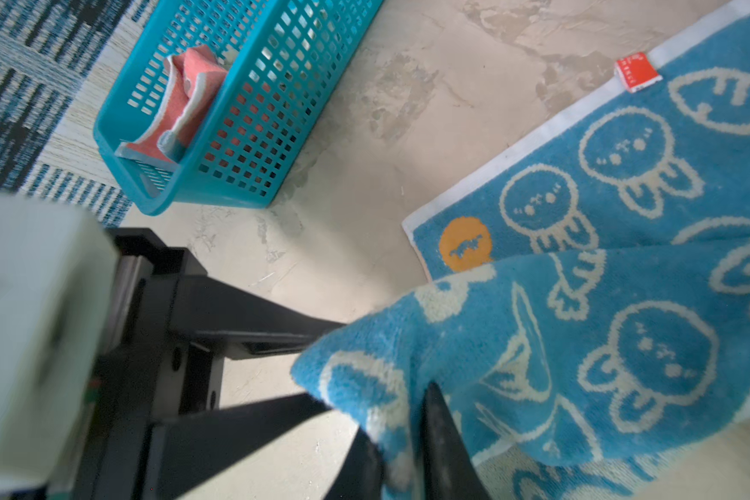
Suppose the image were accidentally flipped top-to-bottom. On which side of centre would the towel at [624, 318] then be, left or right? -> right
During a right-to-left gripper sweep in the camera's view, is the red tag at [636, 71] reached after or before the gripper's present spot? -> before
